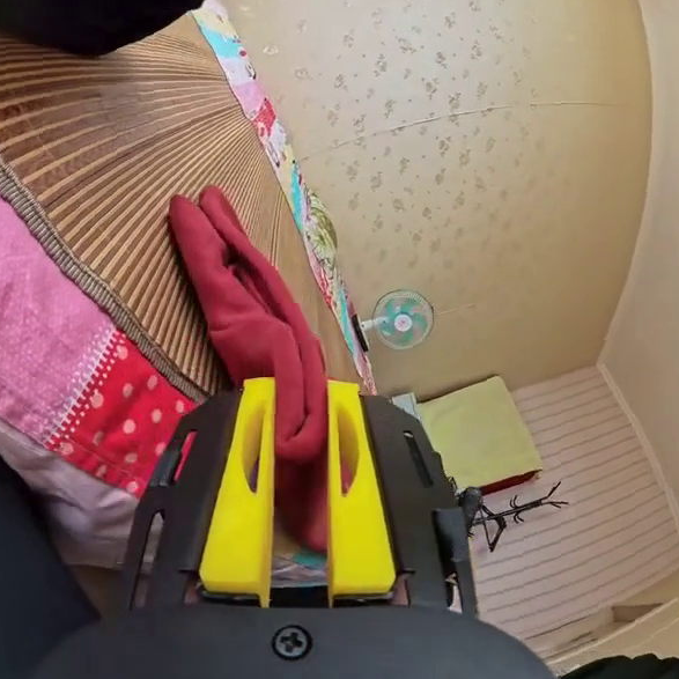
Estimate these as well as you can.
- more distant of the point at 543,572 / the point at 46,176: The point at 543,572.
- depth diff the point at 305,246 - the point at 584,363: -2.16 metres.
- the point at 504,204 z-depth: 2.08 metres.
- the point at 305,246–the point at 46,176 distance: 1.17 metres.
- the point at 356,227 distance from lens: 2.10 metres.
